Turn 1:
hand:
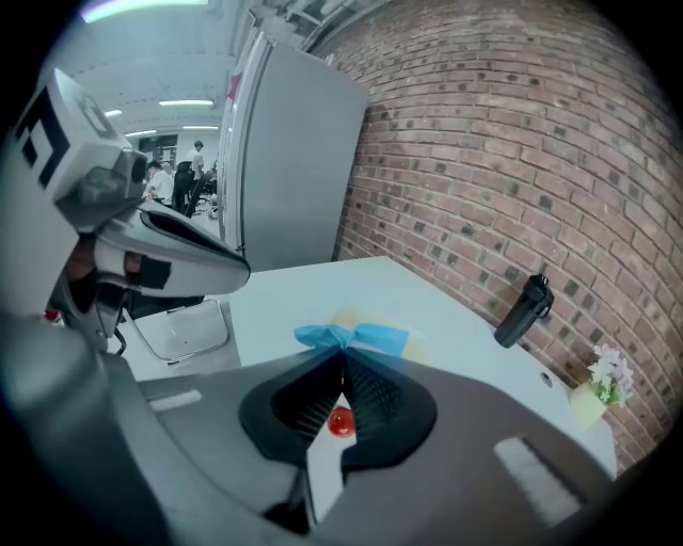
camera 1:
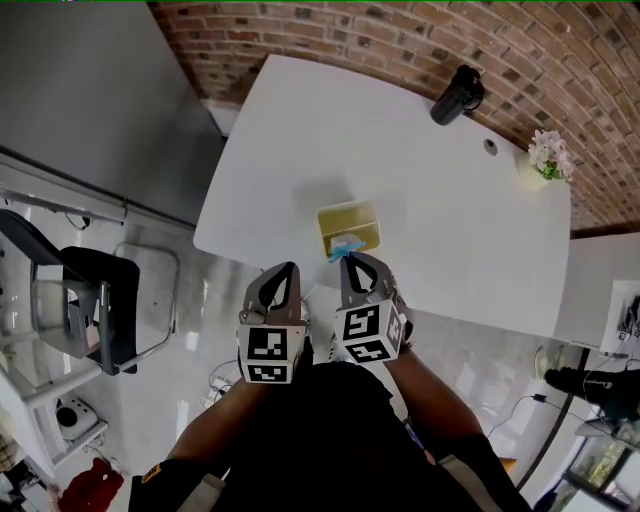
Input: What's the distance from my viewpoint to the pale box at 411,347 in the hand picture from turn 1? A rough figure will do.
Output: approximately 0.29 m
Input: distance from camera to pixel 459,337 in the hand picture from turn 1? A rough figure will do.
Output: approximately 0.33 m
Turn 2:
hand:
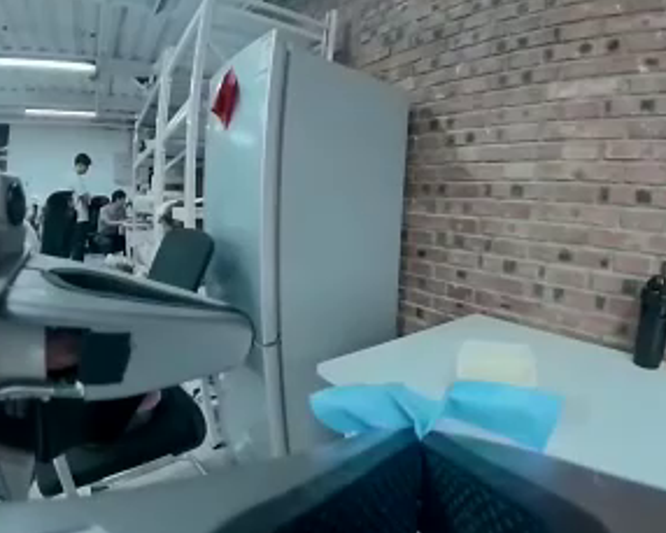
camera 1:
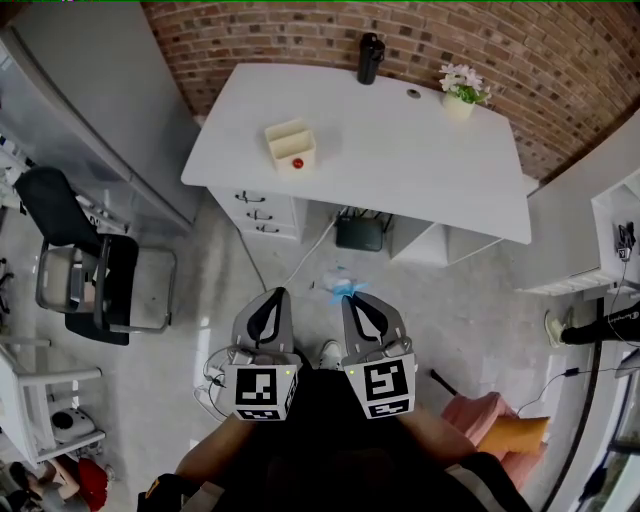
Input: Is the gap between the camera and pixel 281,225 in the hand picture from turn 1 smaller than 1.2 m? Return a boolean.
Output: true
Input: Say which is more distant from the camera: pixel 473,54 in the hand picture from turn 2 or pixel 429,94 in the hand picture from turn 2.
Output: pixel 429,94 in the hand picture from turn 2
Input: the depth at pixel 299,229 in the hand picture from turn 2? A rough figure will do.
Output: approximately 0.97 m
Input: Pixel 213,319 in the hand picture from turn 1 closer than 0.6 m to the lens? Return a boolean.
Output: false
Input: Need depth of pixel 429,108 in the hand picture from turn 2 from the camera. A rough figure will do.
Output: approximately 1.15 m
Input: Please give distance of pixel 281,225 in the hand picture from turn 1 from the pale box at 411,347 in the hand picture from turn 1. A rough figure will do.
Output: approximately 0.63 m
